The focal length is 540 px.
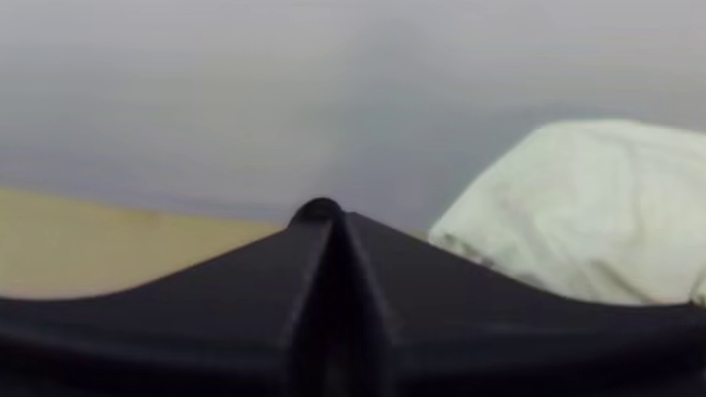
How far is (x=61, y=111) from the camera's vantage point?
0.553m

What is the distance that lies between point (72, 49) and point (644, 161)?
534mm

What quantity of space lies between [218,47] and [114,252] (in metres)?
0.229

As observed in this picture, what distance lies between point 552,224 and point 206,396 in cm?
26.8

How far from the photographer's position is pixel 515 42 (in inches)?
18.13

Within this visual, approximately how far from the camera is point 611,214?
270mm

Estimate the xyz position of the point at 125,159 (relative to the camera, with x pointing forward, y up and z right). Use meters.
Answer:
(0.592, 0.038, -0.269)

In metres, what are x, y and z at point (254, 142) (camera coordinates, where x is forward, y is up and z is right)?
(0.558, 0.058, -0.104)

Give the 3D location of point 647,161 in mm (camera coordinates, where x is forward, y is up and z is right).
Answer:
(290, 15, 179)

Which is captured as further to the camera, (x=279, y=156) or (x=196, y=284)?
(x=279, y=156)

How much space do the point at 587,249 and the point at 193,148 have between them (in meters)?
0.438

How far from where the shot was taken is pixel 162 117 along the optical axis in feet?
1.790

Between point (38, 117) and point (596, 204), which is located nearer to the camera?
point (596, 204)

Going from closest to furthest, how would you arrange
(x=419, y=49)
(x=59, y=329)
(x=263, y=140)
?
(x=59, y=329), (x=419, y=49), (x=263, y=140)

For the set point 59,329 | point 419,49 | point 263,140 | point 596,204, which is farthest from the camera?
point 263,140

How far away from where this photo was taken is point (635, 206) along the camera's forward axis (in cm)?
26.8

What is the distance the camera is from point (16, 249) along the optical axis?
0.486m

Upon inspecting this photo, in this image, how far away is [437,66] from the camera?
483 millimetres

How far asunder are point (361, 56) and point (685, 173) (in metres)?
0.306

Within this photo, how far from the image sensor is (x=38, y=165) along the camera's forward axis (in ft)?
2.027

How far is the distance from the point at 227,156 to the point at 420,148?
20.8 centimetres

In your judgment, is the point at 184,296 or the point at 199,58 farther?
the point at 199,58

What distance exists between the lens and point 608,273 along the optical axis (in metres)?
0.248
